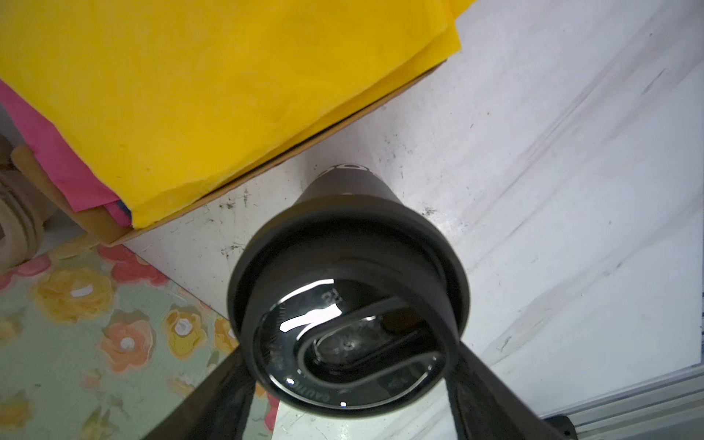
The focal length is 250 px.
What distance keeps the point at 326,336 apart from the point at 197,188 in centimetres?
11.0

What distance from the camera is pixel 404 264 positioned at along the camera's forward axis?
70 mm

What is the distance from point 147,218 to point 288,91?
110 millimetres

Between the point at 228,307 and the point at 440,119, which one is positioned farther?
the point at 440,119

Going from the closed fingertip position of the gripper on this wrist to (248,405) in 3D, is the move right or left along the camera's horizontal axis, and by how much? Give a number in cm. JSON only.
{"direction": "left", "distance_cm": 3.5}

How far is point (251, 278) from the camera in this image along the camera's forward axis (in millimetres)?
83

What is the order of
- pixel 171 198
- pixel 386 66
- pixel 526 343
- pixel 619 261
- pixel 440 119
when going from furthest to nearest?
1. pixel 526 343
2. pixel 619 261
3. pixel 440 119
4. pixel 171 198
5. pixel 386 66

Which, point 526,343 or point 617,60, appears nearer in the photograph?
point 617,60

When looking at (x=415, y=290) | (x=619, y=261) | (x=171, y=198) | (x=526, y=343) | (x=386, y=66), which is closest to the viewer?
(x=415, y=290)

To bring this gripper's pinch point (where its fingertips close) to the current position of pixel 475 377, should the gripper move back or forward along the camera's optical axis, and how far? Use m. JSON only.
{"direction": "back", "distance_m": 0.022}

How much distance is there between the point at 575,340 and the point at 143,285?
410 mm

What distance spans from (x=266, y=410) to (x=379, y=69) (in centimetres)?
26.4

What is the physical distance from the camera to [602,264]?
21.7 cm

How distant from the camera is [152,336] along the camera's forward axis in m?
0.186

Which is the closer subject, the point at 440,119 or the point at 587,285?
the point at 440,119

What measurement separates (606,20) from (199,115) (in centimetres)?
24.2

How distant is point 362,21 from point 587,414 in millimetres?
461

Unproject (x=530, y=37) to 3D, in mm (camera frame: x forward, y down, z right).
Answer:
(152, -102, 113)

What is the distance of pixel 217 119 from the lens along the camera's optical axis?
0.414 ft

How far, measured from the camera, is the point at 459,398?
8.3cm

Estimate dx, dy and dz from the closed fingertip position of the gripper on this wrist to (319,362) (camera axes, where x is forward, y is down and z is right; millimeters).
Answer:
(-7, -1, -9)

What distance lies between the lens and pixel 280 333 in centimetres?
7.8

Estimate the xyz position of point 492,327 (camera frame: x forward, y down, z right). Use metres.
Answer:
(0.245, 0.107, 0.143)

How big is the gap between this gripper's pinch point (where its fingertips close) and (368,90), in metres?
0.109

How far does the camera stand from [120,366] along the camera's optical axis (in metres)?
0.161

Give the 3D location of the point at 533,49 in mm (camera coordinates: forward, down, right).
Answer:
(155, -96, 117)

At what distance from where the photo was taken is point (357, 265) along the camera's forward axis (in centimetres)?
6.7
